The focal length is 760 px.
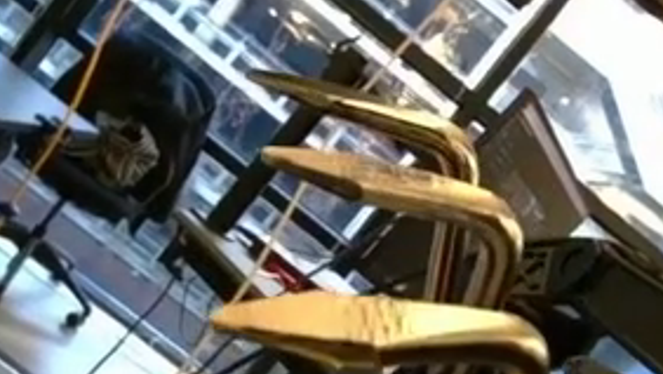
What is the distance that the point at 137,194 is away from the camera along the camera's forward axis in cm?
309.4

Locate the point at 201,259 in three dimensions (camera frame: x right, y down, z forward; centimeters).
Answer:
(-21.4, 12.3, 128.4)

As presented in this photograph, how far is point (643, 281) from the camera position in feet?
1.207

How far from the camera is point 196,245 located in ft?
4.244

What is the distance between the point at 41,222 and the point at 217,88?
3.070ft

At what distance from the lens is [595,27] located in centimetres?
334.5

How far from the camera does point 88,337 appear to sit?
3085mm

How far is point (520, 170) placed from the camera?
1.251 meters

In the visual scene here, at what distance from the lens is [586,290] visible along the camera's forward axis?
39.3 cm

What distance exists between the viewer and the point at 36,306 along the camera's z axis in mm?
3027

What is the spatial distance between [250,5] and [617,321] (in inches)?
127.23

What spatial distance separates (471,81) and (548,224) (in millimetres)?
1992

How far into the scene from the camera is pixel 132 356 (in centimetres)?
317.7

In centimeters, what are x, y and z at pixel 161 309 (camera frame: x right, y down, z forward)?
(-70.8, 51.8, 323.8)

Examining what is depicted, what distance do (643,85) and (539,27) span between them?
53.9 centimetres

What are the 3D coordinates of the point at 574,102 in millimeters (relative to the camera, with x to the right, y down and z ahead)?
(1095, -378, 3375)
